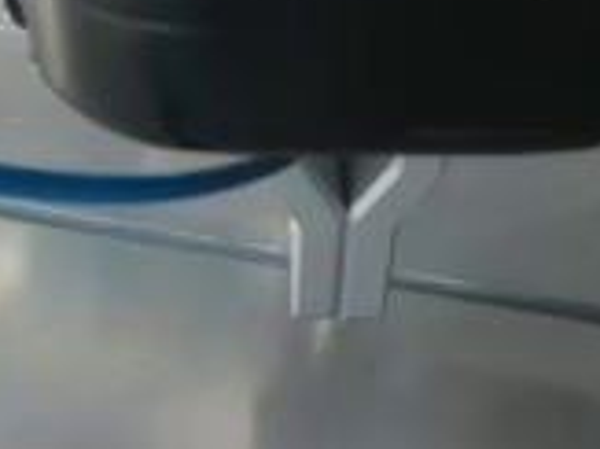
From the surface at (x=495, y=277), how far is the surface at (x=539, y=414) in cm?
2.8

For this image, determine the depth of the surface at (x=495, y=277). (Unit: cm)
18.8

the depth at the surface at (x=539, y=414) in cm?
16.7

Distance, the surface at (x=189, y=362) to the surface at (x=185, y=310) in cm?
1.0

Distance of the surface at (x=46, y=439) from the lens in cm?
14.9

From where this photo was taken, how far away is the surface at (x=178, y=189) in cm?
17.6

